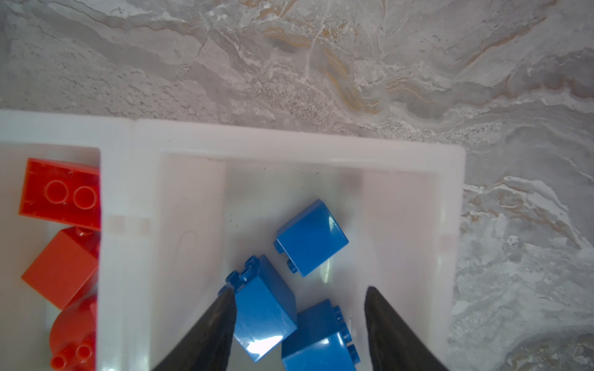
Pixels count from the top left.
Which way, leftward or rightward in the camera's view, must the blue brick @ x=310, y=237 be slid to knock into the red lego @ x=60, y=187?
leftward

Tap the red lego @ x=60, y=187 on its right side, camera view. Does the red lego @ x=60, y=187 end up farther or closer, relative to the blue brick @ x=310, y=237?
farther

